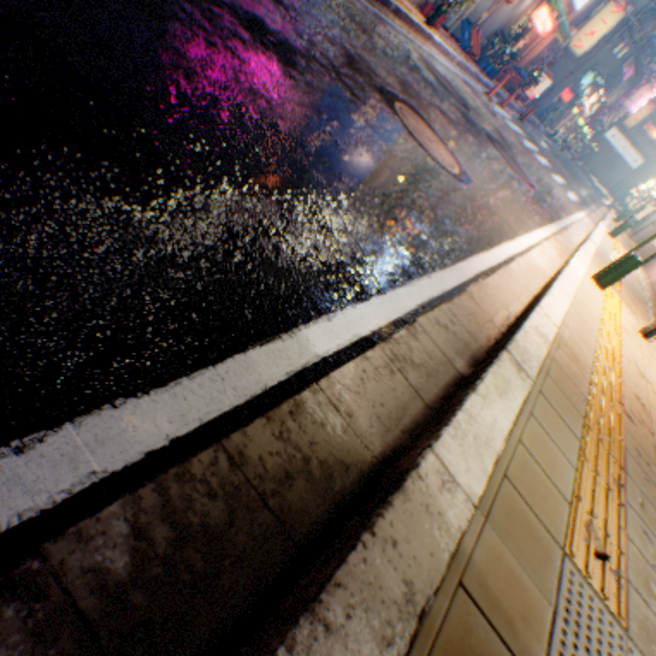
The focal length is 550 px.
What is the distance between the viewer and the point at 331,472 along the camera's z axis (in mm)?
1635

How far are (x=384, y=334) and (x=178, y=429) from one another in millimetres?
1377

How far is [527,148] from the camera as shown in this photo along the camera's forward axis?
60.2 feet

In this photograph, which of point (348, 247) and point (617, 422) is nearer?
point (348, 247)

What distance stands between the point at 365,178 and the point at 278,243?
1.70 metres

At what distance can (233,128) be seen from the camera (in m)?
2.74

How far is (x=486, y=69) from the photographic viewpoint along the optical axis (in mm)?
22457

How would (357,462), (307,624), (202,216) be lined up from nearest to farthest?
1. (307,624)
2. (357,462)
3. (202,216)

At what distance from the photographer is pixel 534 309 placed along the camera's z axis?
404 centimetres

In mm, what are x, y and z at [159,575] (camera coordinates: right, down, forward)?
(-341, 501, 1046)

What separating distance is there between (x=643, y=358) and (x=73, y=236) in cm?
645

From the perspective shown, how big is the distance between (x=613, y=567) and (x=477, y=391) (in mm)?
849

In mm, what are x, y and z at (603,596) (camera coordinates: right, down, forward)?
(960, 951, 1969)

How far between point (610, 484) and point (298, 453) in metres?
1.93

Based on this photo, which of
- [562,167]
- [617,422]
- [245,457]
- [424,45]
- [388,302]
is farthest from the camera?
[562,167]

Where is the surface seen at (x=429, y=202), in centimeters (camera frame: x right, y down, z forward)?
(81, -101, 472)

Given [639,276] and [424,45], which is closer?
[424,45]

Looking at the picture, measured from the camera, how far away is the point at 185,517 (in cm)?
118

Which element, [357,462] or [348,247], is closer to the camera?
[357,462]

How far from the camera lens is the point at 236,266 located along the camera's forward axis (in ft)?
6.55

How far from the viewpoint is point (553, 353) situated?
363 cm

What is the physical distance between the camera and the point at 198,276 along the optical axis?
1792 mm

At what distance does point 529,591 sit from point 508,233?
5.40 metres
